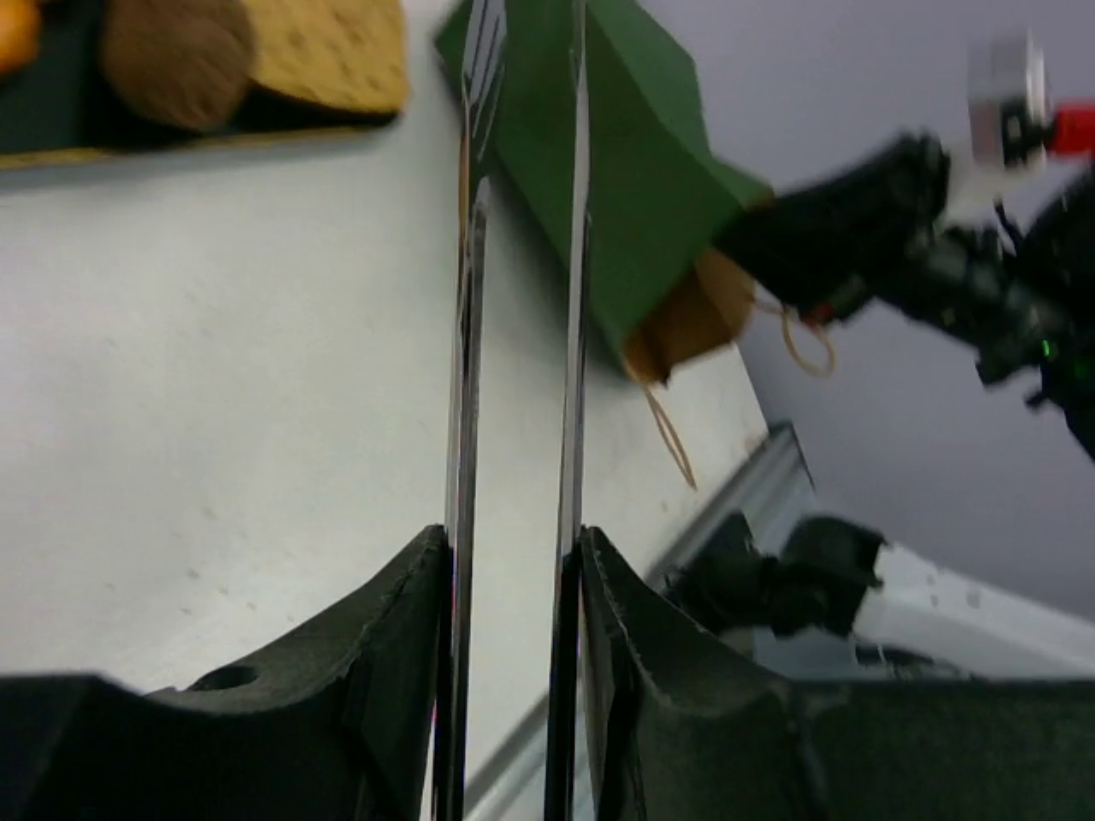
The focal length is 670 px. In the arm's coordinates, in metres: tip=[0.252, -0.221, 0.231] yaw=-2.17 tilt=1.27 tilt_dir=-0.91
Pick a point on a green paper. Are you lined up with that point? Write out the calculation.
Green paper: pixel (662, 195)
Spot straight below the gripper: (178, 571)
Offset right in the picture ≈ 0.184 m
Offset up in the picture ≈ 0.219 m
Picture right, in the arm's axes = (cos(yaw), sin(yaw)) = (cos(-2.17), sin(-2.17)) = (-0.564, -0.826)
Picture up, in the arm's axes = (-sin(yaw), cos(yaw)) = (0.826, -0.564)
Move = offset right × picture right + offset up × picture up = 0.184 × (-0.564, -0.826) + 0.219 × (0.826, -0.564) = (0.077, -0.275) m
New position = tip + move = (0.252, -0.221) + (0.077, -0.275) = (0.329, -0.496) m
Length of the move = √(0.077² + (-0.275)²) = 0.286 m
Lined up (within 0.02 m)? 0.286 ≥ 0.02, so no
